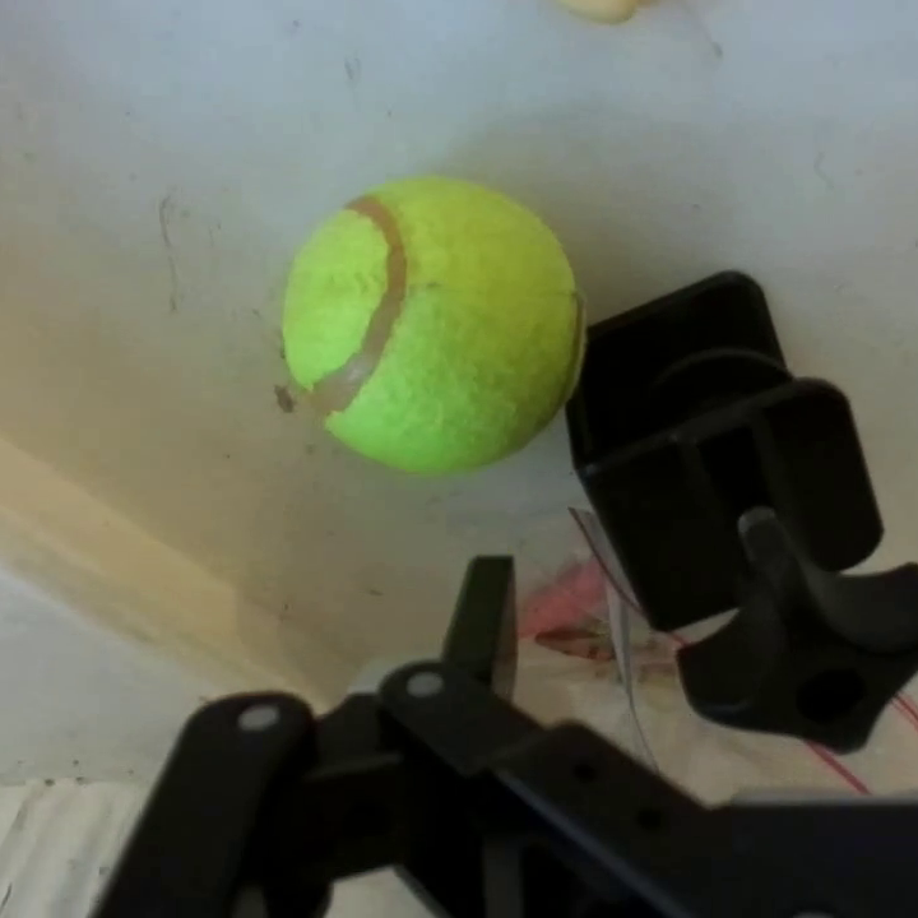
[INFO] the tennis ball aperture needed: 5.8 cm
[INFO] the tennis ball depth estimate: 17.0 cm
